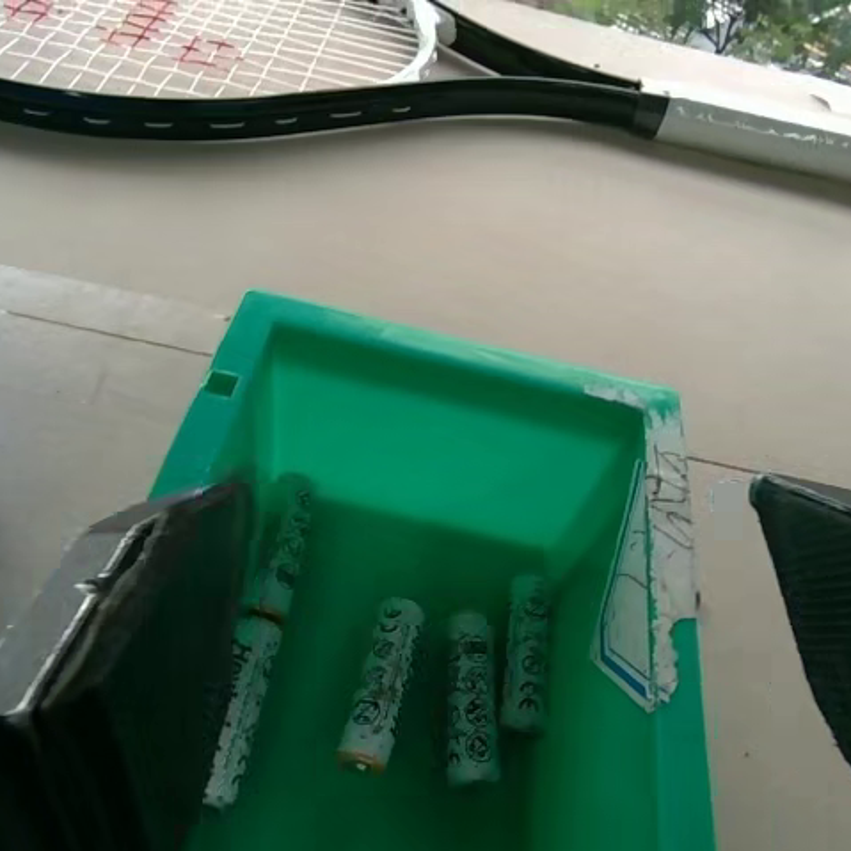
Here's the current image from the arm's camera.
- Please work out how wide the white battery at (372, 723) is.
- About 1.1 centimetres, judging by the image.
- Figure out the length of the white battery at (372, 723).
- About 4.3 centimetres, I think.
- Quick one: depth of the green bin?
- It's about 20.2 centimetres away.
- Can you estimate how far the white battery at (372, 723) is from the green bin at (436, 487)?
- Best guess: 6.6 centimetres.
